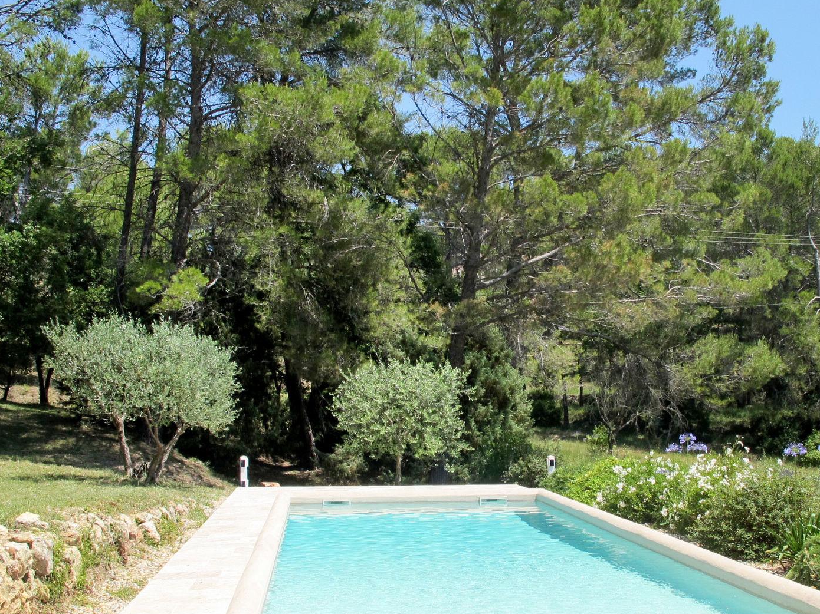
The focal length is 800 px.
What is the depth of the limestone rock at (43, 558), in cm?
644.5
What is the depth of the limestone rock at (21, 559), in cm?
606.2
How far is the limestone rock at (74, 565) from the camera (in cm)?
691.4
